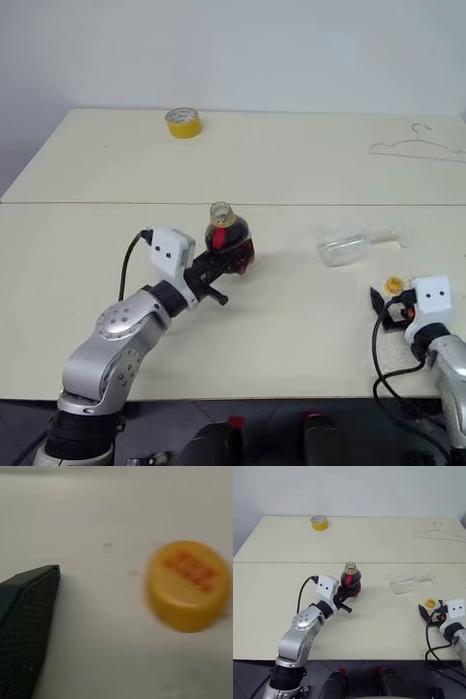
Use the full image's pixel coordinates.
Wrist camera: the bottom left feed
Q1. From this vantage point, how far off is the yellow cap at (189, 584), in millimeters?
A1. About 91 millimeters

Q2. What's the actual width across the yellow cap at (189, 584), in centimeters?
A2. About 2.6 centimeters

